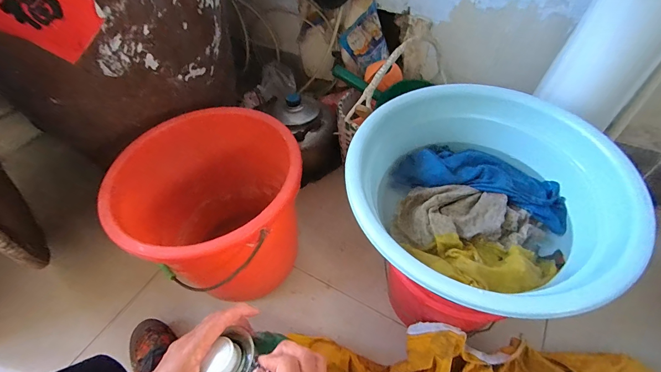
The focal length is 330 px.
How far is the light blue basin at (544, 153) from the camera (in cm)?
47.3
